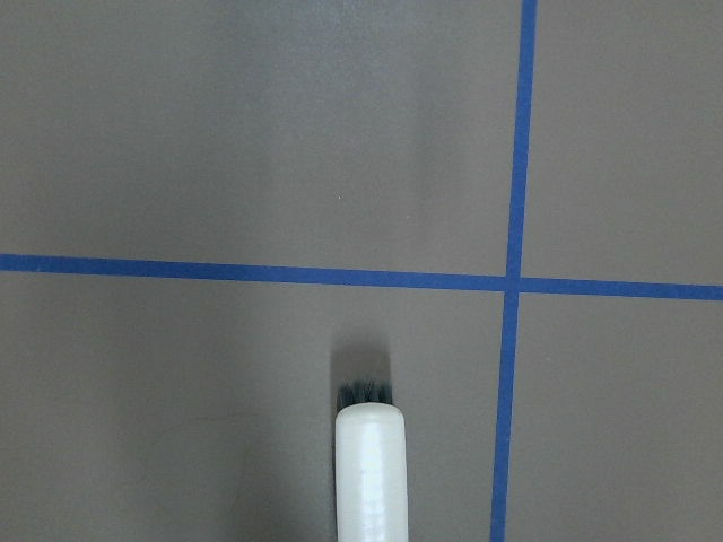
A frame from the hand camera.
(1) Tell me how far into the scene the spot at pixel (357,162) sits, measured from the camera. I need it in cm.
Solution: 32.9
(2) what depth is the spot at pixel (541,180) at
I need it in cm.
Solution: 34.0
(3) I'd like the distance from the camera to the spot at pixel (111,97). I need it in cm.
Solution: 31.4
(4) How far is the spot at pixel (10,102) from where the picture was taken in cm?
Solution: 30.9
